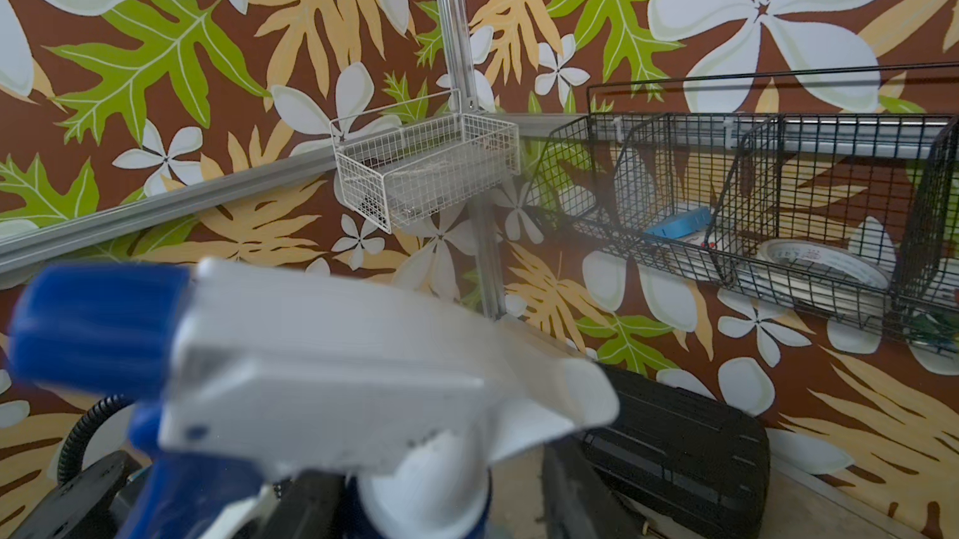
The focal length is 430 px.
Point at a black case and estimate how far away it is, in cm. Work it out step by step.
Pixel: (681, 452)
Edge pixels: (657, 511), (702, 396)
Apparent size = √((702 − 657)² + (511 − 396)²) = 123 px
True size ≈ 14.2 cm
Distance = focal length × true size ÷ apparent size = 430 × 14.2 ÷ 123 = 49.6 cm
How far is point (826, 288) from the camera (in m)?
0.315
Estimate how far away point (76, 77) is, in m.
0.494
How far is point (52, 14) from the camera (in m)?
0.474
